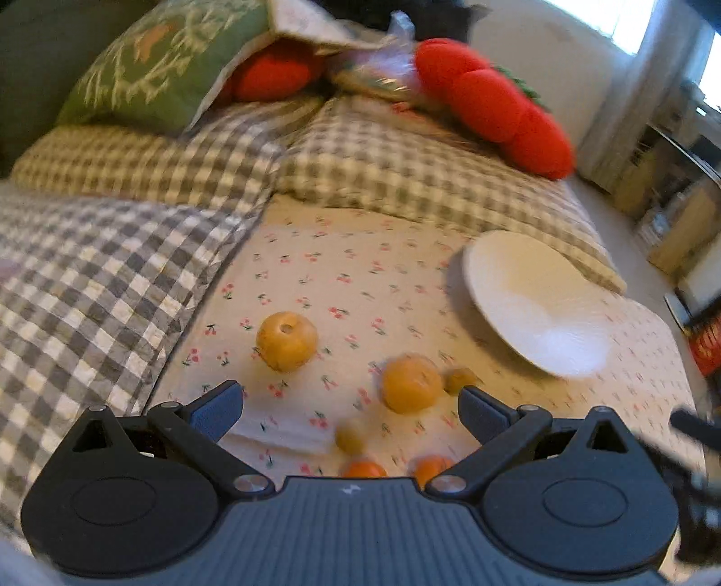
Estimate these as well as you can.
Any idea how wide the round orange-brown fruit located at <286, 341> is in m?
0.049
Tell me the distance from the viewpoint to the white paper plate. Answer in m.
0.383
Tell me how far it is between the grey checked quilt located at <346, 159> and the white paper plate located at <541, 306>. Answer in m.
0.314
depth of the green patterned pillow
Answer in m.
0.304
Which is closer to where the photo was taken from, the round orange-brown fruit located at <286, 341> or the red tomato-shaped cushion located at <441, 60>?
round orange-brown fruit
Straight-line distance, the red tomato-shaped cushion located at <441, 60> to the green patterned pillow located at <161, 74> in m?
0.424
